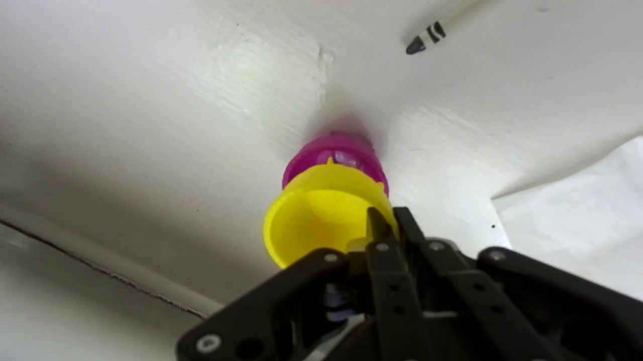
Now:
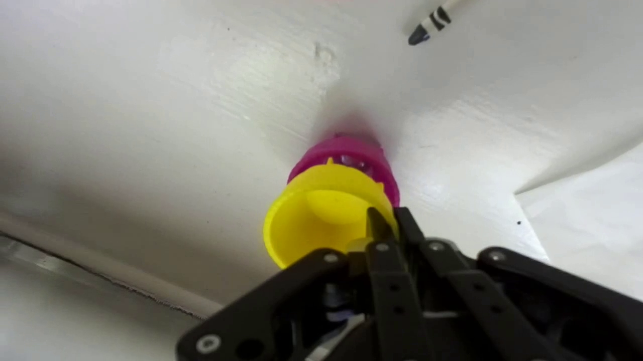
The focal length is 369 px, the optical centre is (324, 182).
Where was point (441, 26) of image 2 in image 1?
[436, 39]
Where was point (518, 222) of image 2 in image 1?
[493, 226]
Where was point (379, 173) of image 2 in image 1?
[370, 171]
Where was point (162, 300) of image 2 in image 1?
[142, 288]
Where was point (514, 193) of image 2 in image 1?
[491, 198]
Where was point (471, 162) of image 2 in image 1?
[454, 167]
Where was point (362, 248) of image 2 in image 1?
on the gripper
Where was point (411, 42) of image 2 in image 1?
[408, 51]
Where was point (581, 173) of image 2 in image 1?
[551, 183]
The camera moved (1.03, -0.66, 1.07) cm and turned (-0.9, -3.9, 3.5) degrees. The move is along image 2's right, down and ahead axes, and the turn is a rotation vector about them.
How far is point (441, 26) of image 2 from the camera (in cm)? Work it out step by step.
Same point in image 1: (436, 39)
Lens distortion: small
With the camera's turn undone = (436, 39) rotated by (0.9, 3.9, -3.5) degrees = (455, 21)
Parallax in x = 455 - 441 = 14 px
Pixels from centre = 455 - 324 = 131 px
Depth = (focal length · move right - pixels from centre · move ahead) / parallax = (369 · 1.03 - 131 · 1.07) / 14 = (380.07 - 140.17) / 14 = 239.9 / 14 = 17.1 cm
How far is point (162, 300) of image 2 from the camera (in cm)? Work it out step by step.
Same point in image 1: (142, 288)
Lens distortion: small
With the camera's turn undone = (142, 288) rotated by (0.9, 3.9, -3.5) degrees = (179, 288)
Parallax in x = 179 - 162 = 17 px
Pixels from centre = 179 - 324 = -145 px
Depth = (focal length · move right - pixels from centre · move ahead) / parallax = (369 · 1.03 - (-145) · 1.07) / 17 = (380.07 - (-155.15)) / 17 = 535.22 / 17 = 31.5 cm
